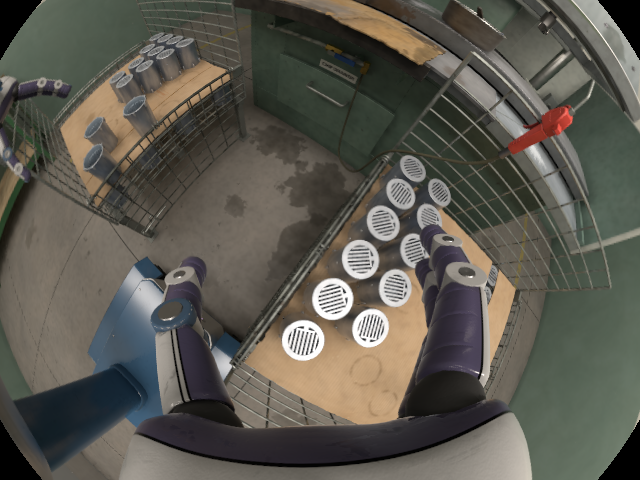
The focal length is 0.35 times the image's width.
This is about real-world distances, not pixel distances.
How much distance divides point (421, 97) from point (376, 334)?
69.0 centimetres

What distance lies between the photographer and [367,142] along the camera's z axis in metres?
0.854

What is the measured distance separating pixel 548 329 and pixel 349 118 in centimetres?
217.5

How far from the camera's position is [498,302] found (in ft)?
1.997

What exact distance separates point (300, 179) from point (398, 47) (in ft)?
2.501

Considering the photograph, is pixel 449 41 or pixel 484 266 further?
pixel 484 266

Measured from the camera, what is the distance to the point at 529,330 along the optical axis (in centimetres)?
110.0

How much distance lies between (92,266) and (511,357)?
8.832 ft

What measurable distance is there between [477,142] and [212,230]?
3.513 feet

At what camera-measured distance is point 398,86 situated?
0.567 meters

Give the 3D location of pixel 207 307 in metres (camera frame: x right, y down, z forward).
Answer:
(-0.465, 0.279, 0.804)

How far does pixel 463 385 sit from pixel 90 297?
54.78 inches

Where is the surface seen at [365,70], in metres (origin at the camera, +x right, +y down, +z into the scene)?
(0.142, -0.530, 0.540)

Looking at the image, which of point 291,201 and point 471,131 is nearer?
point 471,131

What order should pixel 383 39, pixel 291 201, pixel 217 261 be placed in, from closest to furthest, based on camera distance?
pixel 383 39
pixel 217 261
pixel 291 201

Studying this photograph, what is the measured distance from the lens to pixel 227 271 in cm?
85.5

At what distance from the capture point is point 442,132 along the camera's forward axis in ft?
1.996

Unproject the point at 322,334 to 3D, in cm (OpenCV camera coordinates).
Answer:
(0.5, 17.1, 37.5)

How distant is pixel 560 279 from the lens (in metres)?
1.120

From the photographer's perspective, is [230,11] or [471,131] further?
[230,11]

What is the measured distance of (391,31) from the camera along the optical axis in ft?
1.032

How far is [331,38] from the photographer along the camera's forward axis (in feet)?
1.717

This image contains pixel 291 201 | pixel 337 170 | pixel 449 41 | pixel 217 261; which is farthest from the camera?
pixel 337 170
